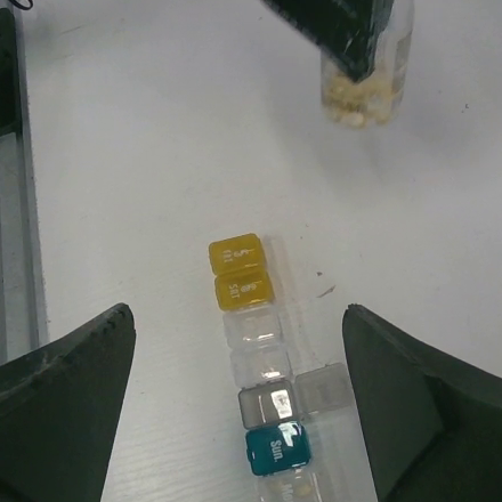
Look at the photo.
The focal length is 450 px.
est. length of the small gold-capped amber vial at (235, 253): 1.7in
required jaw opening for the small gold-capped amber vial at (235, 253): 1.0in
